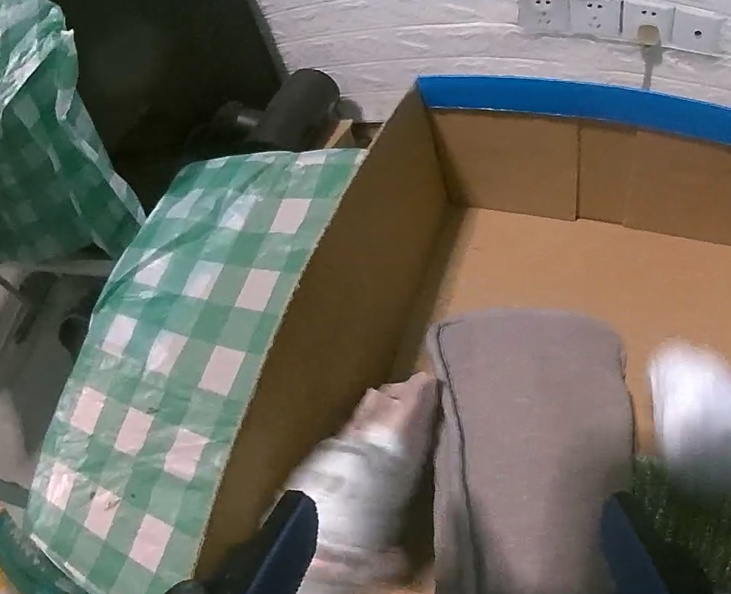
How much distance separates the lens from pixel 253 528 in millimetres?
170

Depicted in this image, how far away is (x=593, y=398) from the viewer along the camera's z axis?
0.199m

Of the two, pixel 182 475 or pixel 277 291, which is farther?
pixel 277 291

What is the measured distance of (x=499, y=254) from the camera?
30.9 cm

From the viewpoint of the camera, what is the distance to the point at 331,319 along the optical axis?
21.9cm

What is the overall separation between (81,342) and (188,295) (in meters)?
0.791

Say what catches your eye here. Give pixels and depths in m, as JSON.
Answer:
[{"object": "grey cushion", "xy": [536, 469], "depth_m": 0.178}, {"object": "white fluffy toy", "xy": [698, 415], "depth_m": 0.174}]

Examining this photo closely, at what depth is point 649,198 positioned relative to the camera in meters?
0.258

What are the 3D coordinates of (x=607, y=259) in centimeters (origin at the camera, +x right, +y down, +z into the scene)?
(15.6, -2.9, 28.0)

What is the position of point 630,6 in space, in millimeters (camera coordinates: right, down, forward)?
(392, -500, 576)

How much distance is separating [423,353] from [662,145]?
0.628ft

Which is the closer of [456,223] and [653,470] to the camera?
[653,470]

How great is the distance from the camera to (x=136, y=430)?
1.091 ft

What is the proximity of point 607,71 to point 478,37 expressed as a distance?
0.782 ft

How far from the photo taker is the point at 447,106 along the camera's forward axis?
10.63 inches

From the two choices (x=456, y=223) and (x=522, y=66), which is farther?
(x=522, y=66)

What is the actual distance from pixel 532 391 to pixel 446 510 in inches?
2.76

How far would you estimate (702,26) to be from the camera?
53.5cm
